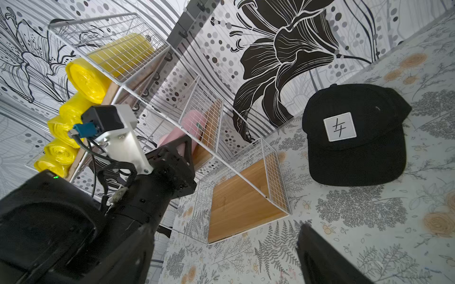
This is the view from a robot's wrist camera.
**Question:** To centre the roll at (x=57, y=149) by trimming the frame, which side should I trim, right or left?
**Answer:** right

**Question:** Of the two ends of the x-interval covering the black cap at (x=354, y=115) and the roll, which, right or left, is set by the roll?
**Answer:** left

